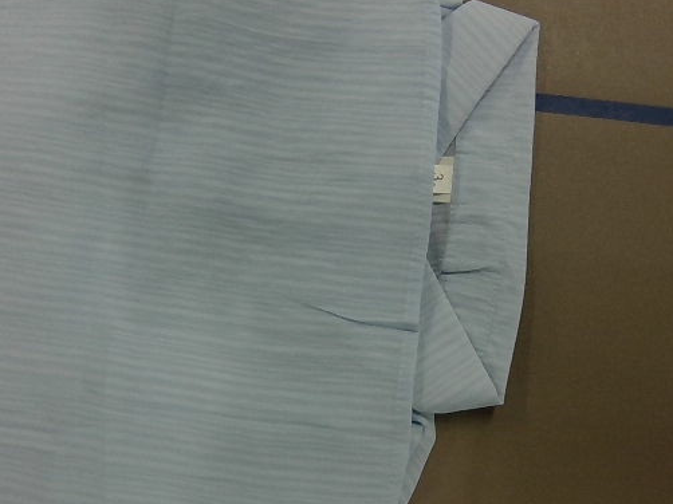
[request] Is the point at <583, 426> more in the foreground than the point at <35, 19>?
[reply] yes
[request] What's the distance to the point at <354, 370> from the camera position? Measure in cm.
[reply] 30.9cm
[request] What's the distance from my viewpoint to the point at <310, 477>? Measure in cm.
[reply] 30.8cm
